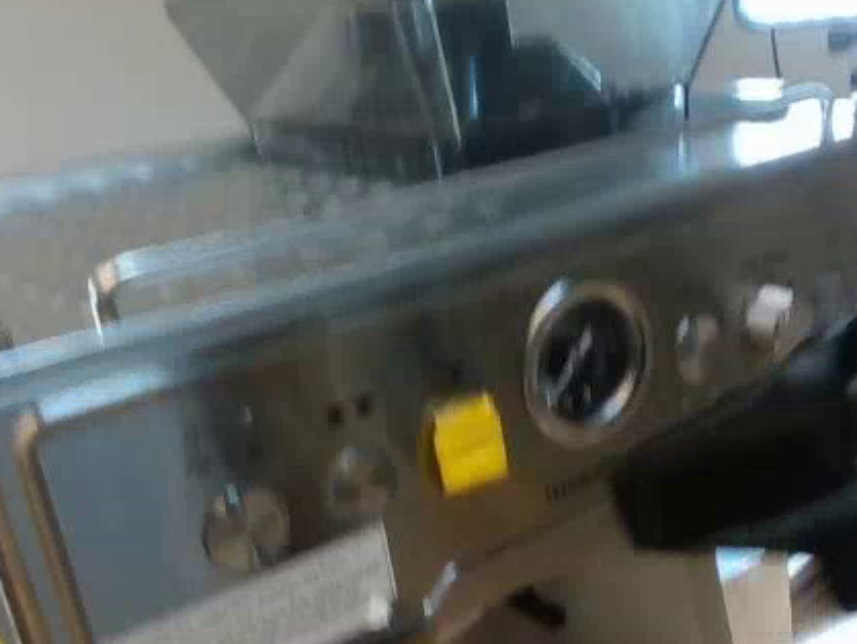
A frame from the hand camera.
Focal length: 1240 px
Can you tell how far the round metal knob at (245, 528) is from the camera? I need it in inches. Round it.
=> Close to 11 inches.
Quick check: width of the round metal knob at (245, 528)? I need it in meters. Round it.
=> It's about 0.02 meters across.
